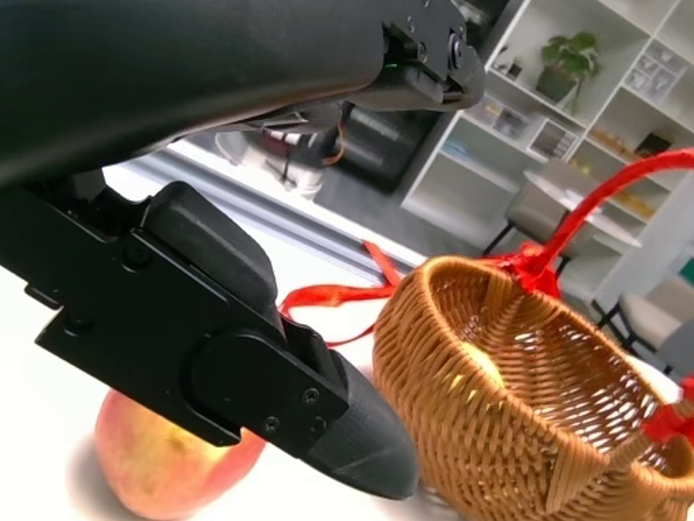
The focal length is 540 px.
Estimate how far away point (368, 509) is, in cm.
25.9
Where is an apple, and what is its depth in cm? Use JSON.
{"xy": [161, 469], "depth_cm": 18.3}
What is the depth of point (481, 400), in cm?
23.6
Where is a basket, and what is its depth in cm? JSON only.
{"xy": [567, 454], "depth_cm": 21.9}
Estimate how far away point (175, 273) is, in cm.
8.4
